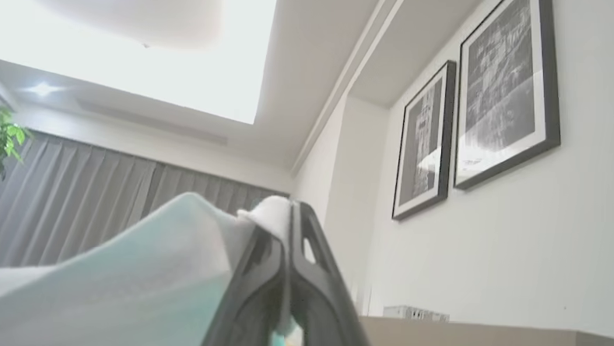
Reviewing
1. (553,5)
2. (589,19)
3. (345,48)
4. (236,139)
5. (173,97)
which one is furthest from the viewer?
(236,139)

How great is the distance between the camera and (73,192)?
3731 millimetres

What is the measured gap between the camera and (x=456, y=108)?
1.595 m

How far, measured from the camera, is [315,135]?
3.262 metres

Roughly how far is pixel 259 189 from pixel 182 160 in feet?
2.876

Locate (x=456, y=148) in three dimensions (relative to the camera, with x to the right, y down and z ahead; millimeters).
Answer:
(565, -92, 1492)

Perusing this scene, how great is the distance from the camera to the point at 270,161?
4184 millimetres

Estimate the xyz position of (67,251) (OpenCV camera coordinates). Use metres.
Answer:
(-2.264, 0.738, 3.447)

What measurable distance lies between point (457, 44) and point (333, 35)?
807 mm

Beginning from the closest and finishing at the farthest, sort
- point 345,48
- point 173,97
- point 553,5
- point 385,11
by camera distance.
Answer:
point 553,5 < point 385,11 < point 345,48 < point 173,97

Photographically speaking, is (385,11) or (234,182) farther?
(234,182)

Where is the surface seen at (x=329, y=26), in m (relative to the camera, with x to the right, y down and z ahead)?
(0.128, -0.850, 2.265)

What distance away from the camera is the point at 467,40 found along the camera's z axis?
62.34 inches

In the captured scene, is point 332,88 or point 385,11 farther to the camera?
point 332,88

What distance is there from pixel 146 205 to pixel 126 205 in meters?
0.220

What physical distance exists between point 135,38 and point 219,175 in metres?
1.703

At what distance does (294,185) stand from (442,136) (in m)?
2.504

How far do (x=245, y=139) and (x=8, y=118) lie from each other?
82.57 inches

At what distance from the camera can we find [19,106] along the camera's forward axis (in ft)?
12.564

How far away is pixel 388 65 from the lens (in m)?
2.134

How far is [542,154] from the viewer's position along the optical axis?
1060mm

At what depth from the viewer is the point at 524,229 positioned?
105.1cm
